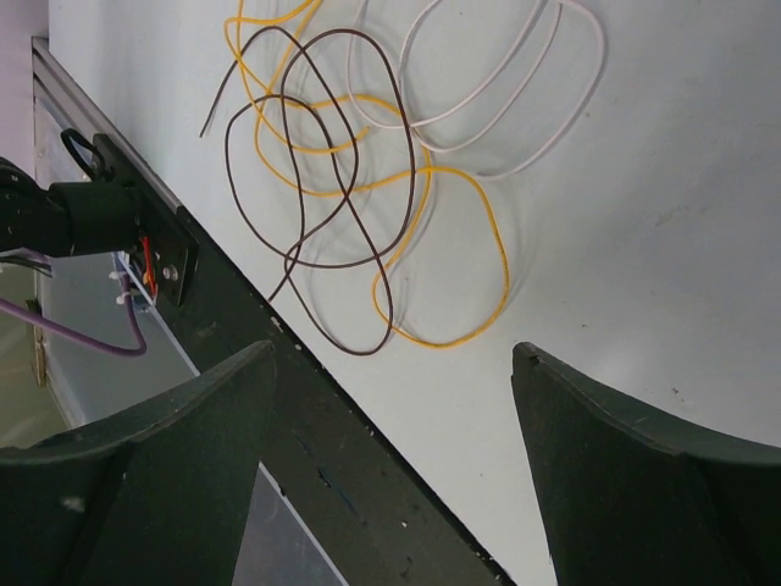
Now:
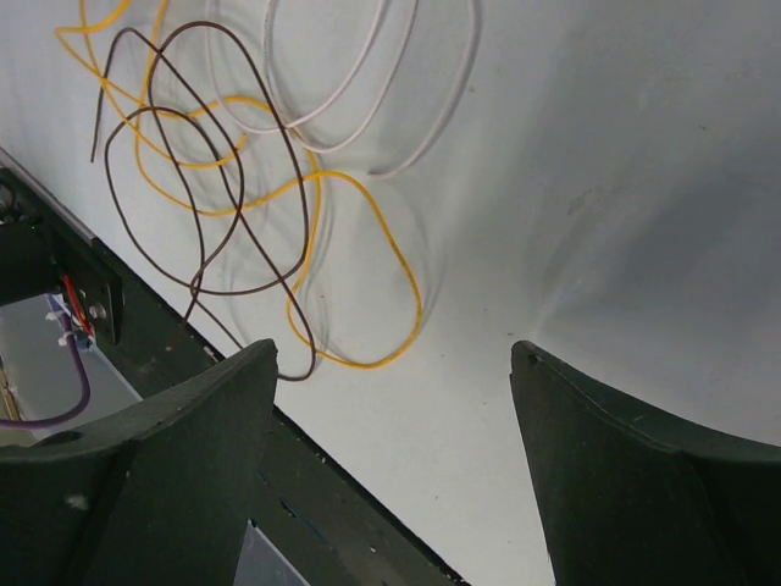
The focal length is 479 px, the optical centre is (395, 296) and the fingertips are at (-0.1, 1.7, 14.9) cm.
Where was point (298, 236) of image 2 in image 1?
[395, 222]
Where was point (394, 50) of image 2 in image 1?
[523, 75]
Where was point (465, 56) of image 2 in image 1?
[588, 88]
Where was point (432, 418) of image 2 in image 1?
[493, 398]
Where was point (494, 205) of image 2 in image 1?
[590, 213]
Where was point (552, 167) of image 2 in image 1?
[648, 186]
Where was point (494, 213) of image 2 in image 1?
[589, 219]
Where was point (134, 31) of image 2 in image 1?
[281, 29]
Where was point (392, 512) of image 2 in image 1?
[431, 487]
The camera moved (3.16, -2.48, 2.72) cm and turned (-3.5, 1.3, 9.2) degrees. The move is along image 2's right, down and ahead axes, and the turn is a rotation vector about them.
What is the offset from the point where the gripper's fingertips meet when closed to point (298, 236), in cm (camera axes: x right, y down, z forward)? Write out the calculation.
Same point in image 1: (395, 222)
Lens distortion: small
Corrected for the turn = (395, 222) rotated by (3.5, -1.3, -9.2) degrees = (370, 194)
Disparity in x = 370 - 298 = 72 px
Pixels from centre = 370 - 395 = -25 px
Depth = (focal length * move right - pixels from centre * move ahead) / disparity = (479 * 3.16 - (-25) * 2.72) / 72 = (1513.64 - (-68)) / 72 = 1581.64 / 72 = 22.0 cm
Right of the camera = (x - centre x) * depth / focal length = (298 - 395) * 22.0 / 479 = -4.5 cm
Down from the camera = (y - centre y) * depth / focal length = (236 - 296) * 22.0 / 479 = -2.8 cm
From the fingertips = (right, down, depth) - fingertips = (-4.5, -2.8, 22.0) - (-0.1, 1.7, 14.9) = (-4.4, -4.5, 7.1) cm
Between the fingers? no
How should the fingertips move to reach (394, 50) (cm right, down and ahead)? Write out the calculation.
Same point in image 1: (523, 75)
Lens distortion: small
Corrected for the turn = (523, 75) rotated by (3.5, -1.3, -9.2) degrees = (475, 22)
Disparity in x = 475 - 394 = 81 px
Pixels from centre = 475 - 395 = 80 px
Depth = (focal length * move right - pixels from centre * move ahead) / disparity = (479 * 3.16 - 80 * 2.72) / 81 = (1513.64 - 217.6) / 81 = 1296.04 / 81 = 16.0 cm
Right of the camera = (x - centre x) * depth / focal length = (394 - 395) * 16.0 / 479 = 0.0 cm
Down from the camera = (y - centre y) * depth / focal length = (50 - 296) * 16.0 / 479 = -8.2 cm
From the fingertips = (right, down, depth) - fingertips = (0.0, -8.2, 16.0) - (-0.1, 1.7, 14.9) = (0.1, -9.9, 1.1) cm
Between the fingers? no
